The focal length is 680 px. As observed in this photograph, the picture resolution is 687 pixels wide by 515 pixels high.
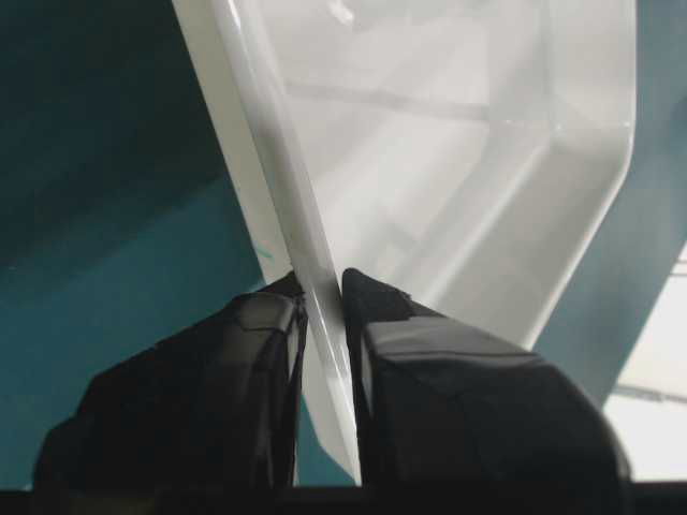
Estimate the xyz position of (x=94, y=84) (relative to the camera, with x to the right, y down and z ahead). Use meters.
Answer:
(-0.062, -0.044, 0.179)

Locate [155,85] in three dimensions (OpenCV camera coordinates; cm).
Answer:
(-4.9, -4.7, 19.2)

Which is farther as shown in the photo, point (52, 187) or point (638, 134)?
point (638, 134)

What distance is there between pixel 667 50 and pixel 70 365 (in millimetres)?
556

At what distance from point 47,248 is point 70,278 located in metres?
0.01

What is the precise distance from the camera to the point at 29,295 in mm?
177

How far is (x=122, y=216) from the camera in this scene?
7.51 inches

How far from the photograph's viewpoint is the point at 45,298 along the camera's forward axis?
0.592 feet

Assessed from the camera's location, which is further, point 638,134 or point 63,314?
point 638,134

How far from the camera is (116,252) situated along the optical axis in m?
0.19

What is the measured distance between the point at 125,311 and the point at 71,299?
0.054 ft

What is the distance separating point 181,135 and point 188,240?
3.2 cm

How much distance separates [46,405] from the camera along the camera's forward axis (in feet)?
0.61

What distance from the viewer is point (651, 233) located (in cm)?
57.4

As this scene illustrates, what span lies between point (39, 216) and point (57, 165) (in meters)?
0.01

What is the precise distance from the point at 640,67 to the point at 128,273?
18.13 inches

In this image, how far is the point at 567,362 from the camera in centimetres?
46.1

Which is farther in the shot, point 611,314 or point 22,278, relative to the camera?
point 611,314

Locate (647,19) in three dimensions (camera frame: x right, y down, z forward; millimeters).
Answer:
(246, -181, 526)

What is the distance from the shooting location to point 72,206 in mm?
181

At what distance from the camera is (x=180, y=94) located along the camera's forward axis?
19.9 cm
